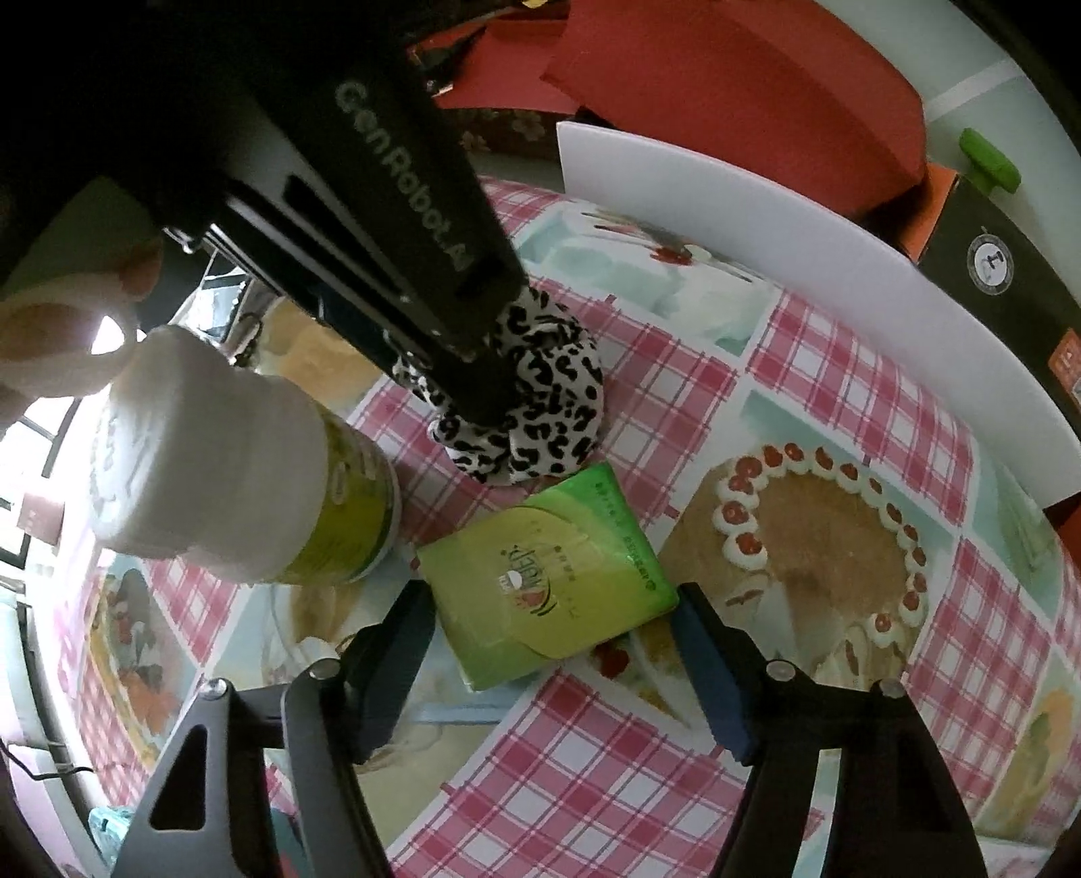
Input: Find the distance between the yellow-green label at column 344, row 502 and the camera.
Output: Relative to the camera, the yellow-green label at column 344, row 502 sits at a depth of 4.1 inches.
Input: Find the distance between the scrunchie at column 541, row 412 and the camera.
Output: Relative to the camera, the scrunchie at column 541, row 412 sits at a depth of 5.0 inches.
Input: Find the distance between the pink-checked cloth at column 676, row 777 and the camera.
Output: Relative to the camera, the pink-checked cloth at column 676, row 777 sits at a depth of 4.1 inches.
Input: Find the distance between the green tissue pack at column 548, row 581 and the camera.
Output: Relative to the camera, the green tissue pack at column 548, row 581 sits at a depth of 4.2 inches.
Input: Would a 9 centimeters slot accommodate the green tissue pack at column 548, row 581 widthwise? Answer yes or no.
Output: Yes
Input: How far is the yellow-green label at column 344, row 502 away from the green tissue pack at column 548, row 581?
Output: The real-world distance between the yellow-green label at column 344, row 502 and the green tissue pack at column 548, row 581 is approximately 2.4 inches.
